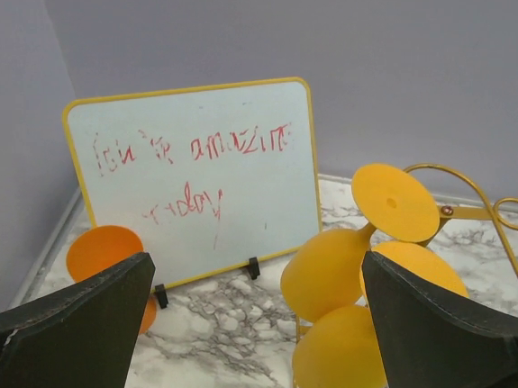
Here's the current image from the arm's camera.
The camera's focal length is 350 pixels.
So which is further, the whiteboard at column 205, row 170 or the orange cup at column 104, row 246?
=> The whiteboard
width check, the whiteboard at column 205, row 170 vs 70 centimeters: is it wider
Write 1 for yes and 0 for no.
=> 0
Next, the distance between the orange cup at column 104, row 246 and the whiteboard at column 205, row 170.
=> 172 millimeters
